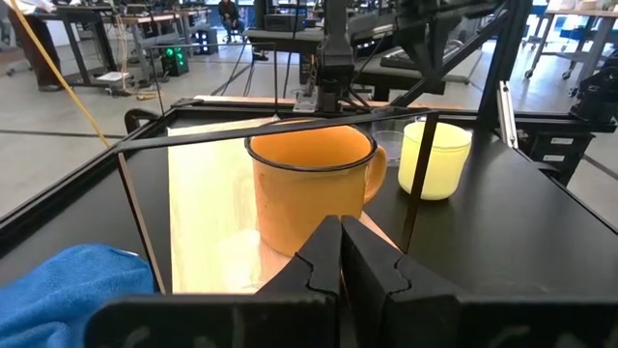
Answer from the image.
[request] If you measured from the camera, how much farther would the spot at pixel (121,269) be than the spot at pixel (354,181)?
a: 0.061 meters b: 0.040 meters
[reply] a
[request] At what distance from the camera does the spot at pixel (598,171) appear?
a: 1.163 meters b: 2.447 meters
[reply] b
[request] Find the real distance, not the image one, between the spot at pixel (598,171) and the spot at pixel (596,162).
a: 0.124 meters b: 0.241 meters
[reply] a
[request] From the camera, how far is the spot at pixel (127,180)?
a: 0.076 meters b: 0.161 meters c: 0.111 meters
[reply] b
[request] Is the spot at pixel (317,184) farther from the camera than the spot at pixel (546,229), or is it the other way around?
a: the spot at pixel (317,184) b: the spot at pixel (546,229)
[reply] b
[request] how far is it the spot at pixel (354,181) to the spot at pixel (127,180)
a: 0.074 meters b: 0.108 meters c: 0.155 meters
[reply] c
